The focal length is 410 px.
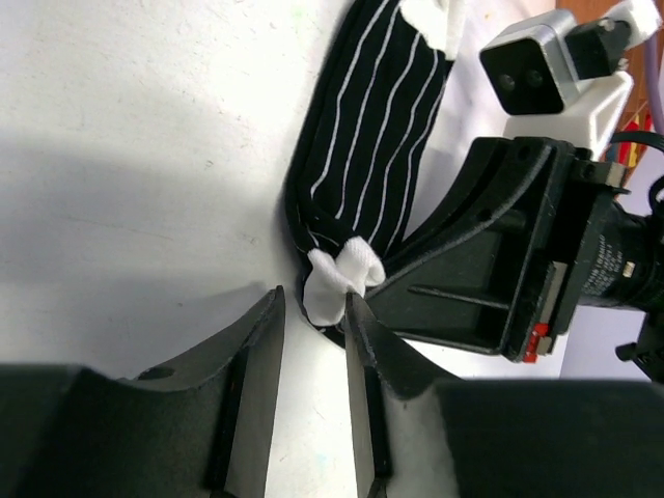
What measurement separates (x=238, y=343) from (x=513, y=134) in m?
0.198

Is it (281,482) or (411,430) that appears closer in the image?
(411,430)

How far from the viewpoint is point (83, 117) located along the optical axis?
10.7cm

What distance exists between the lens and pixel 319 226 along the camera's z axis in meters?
0.161

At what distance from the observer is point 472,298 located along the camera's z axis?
18.8 centimetres

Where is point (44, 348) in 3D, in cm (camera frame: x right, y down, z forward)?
(-7.8, 2.6, 10.9)

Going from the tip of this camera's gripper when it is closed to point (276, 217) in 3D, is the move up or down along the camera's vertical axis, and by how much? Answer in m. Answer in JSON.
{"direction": "up", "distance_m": 0.031}

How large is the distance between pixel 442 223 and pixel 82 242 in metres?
0.151

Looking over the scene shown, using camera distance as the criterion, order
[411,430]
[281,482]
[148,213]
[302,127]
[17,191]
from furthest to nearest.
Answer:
[281,482], [302,127], [148,213], [17,191], [411,430]

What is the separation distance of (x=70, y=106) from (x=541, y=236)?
18.0 cm

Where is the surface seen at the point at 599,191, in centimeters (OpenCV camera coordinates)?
(11.5, -2.6, 17.1)

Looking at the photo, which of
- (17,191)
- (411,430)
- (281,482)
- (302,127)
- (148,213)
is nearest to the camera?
(411,430)

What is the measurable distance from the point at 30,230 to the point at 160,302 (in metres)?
0.042

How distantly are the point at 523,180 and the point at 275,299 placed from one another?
11.9 centimetres

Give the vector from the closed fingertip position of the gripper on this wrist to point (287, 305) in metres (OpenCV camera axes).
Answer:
(-0.012, 0.005, 0.025)

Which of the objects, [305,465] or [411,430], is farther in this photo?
[305,465]

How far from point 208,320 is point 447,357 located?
21.6cm

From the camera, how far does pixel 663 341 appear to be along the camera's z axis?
0.220 metres

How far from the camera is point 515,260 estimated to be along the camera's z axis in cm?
18.4

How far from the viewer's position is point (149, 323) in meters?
0.130

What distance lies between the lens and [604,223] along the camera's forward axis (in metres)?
0.176

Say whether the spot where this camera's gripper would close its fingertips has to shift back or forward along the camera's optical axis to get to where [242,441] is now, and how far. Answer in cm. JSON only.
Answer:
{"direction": "back", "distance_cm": 6.9}

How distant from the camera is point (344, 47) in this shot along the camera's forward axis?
6.54 inches

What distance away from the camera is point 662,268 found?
0.681ft

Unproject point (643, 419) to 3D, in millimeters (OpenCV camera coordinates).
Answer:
(25, 13, 32)

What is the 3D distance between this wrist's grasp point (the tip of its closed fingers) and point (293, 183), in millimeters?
48
